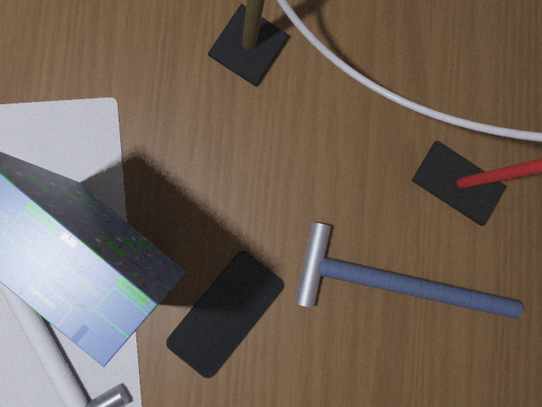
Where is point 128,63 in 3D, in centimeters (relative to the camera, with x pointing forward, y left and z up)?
(65.2, 19.3, 19.0)

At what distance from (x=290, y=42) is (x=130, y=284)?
1.509ft

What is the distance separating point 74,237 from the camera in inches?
13.19

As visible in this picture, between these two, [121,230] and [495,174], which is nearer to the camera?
[121,230]

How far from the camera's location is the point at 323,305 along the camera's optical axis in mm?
658

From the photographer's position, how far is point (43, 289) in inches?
13.01

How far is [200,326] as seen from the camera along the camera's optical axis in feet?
2.069

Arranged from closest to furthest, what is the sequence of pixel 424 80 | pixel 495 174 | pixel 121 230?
pixel 121 230, pixel 495 174, pixel 424 80

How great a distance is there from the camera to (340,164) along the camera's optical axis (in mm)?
674

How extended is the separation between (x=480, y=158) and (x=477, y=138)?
30mm

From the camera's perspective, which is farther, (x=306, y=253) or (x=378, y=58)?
(x=378, y=58)

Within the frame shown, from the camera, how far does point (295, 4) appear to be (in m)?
0.683

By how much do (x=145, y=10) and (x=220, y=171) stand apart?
0.243 meters

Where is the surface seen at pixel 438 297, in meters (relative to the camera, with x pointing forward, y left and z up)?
(0.652, -0.226, -0.127)

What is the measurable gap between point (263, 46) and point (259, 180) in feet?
0.600

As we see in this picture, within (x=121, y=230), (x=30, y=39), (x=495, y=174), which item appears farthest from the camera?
(x=30, y=39)

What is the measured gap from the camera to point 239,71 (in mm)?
653

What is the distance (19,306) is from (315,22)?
0.542m

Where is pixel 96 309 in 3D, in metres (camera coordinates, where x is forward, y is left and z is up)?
(0.333, 0.121, -0.074)

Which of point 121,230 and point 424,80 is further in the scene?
point 424,80

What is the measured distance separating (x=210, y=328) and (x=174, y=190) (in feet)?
0.620

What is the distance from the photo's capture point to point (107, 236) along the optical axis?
1.403 feet

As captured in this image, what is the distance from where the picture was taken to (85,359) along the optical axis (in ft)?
2.031
